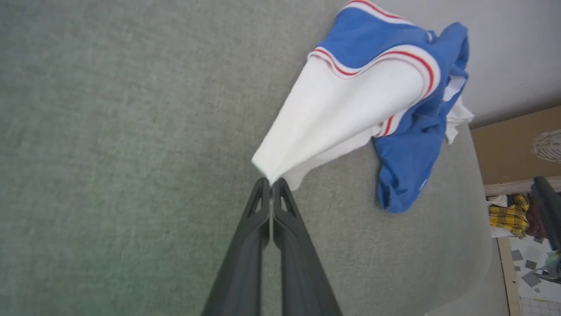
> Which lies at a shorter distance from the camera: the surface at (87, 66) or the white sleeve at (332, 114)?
surface at (87, 66)
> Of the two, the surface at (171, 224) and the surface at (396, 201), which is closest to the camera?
surface at (171, 224)
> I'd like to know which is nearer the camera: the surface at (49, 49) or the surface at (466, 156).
surface at (49, 49)
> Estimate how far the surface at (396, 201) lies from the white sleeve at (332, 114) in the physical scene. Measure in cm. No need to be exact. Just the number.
12
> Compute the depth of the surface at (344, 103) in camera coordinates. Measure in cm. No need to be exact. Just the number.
15
